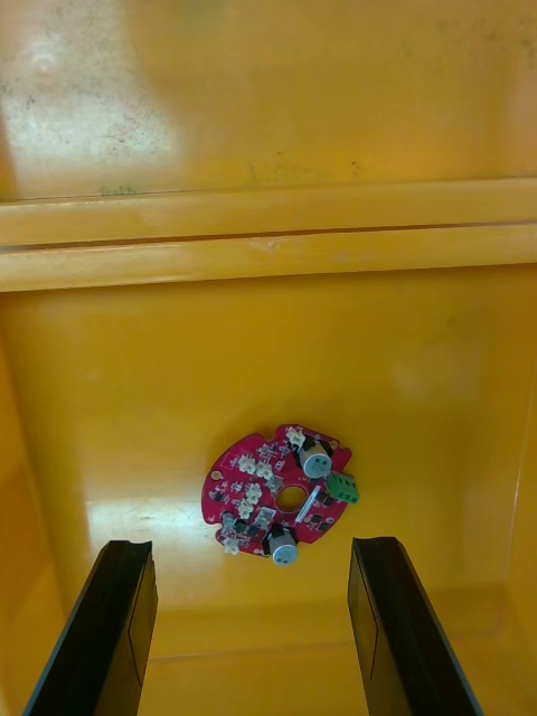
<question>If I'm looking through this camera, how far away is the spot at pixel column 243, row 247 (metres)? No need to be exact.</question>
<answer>0.17 metres</answer>
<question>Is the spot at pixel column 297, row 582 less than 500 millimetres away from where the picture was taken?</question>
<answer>yep</answer>
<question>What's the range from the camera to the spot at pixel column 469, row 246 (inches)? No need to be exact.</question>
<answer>7 inches</answer>
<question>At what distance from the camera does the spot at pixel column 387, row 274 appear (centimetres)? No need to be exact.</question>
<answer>23 centimetres</answer>
